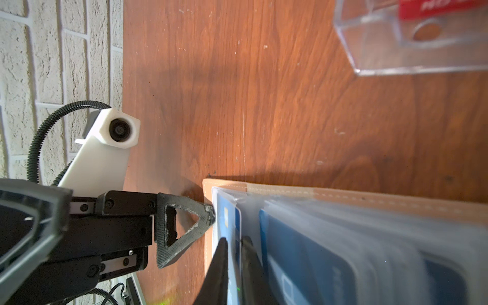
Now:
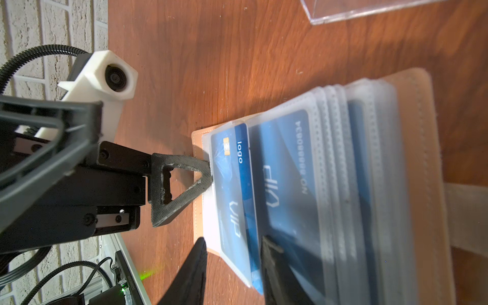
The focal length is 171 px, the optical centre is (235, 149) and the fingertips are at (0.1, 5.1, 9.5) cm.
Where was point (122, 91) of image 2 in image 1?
[126, 141]
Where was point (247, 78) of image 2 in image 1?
[269, 128]
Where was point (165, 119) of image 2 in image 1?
[175, 153]
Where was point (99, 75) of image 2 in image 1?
[103, 132]
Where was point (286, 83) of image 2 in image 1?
[321, 143]
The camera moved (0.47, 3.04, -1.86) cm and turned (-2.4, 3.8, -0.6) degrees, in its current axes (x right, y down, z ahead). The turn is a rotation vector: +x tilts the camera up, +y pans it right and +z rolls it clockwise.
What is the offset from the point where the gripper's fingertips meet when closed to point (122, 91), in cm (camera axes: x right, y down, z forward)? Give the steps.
Match in image 1: (126, 141)
Lens distortion: small, but non-square pixels can throw off triangulation
Depth by eye ≈ 15.7 cm
Right of the camera ≈ -10.4 cm
Down from the camera ≈ -4.9 cm
Offset = (right, down, depth) − fingertips = (-10.4, -4.9, 15.7) − (0.1, 5.1, 9.5) = (-10.5, -10.0, 6.2) cm
Between the fingers? no
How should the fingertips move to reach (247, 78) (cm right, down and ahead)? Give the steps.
Match in image 1: (269, 128)
Lens distortion: small, but non-square pixels can throw off triangulation
Depth by eye ≈ 12.0 cm
Right of the camera ≈ 0.9 cm
Down from the camera ≈ -4.6 cm
Offset = (right, down, depth) − fingertips = (0.9, -4.6, 12.0) − (0.1, 5.1, 9.5) = (0.8, -9.7, 2.5) cm
Between the fingers? no
